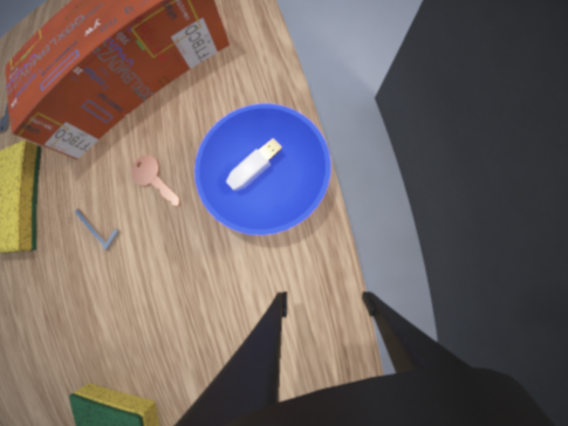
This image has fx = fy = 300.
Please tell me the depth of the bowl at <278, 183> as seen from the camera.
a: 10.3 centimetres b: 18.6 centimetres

b

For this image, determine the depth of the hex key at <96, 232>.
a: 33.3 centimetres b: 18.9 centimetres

b

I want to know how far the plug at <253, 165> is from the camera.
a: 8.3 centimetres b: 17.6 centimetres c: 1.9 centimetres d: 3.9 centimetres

b

